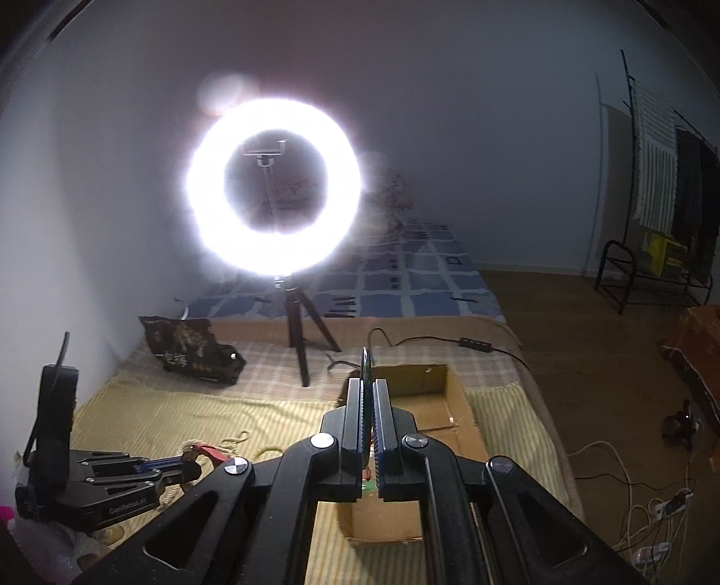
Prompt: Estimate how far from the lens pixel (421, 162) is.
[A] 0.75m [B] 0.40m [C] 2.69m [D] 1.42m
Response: D

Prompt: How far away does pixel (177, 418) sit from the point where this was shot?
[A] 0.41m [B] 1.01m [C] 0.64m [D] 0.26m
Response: A

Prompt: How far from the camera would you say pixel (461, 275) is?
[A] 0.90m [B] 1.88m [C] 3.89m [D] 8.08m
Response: A

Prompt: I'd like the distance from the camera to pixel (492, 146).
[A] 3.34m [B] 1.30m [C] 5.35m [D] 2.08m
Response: B

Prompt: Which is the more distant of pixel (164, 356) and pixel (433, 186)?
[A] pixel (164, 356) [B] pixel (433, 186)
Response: B

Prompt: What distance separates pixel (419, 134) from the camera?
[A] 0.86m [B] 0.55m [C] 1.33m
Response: C

